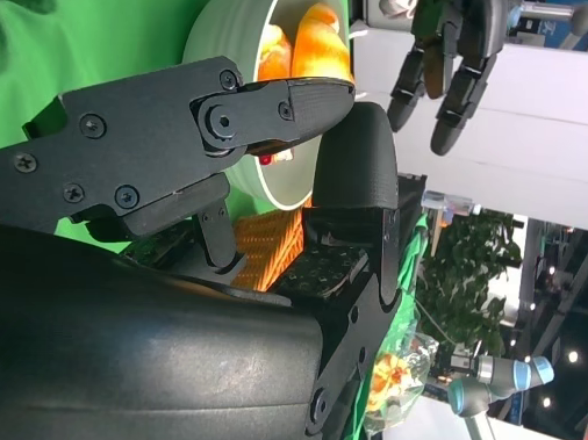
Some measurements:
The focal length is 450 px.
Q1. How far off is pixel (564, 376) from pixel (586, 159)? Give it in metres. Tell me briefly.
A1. Measured in 3D, the distance from pixel (586, 159) to pixel (564, 376) is 3.43m.

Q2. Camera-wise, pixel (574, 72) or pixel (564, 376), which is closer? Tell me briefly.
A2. Of pixel (564, 376) and pixel (574, 72), the one nearer the lens is pixel (574, 72).

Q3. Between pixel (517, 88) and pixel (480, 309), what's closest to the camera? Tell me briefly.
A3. Comparing pixel (517, 88) with pixel (480, 309), the nearer to the camera is pixel (517, 88).

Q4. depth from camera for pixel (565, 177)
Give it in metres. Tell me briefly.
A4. Pixel (565, 177) is at a depth of 2.58m.

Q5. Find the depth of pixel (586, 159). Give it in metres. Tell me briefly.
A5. The range from the camera to pixel (586, 159) is 2.46m.

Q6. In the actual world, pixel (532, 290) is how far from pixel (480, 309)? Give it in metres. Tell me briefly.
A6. The distance separating pixel (532, 290) and pixel (480, 309) is roughly 1.43m.

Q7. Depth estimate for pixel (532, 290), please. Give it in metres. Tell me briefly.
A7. The distance between the lens and pixel (532, 290) is 5.11m.

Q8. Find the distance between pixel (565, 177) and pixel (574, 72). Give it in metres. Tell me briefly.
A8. The distance of pixel (565, 177) from pixel (574, 72) is about 0.66m.

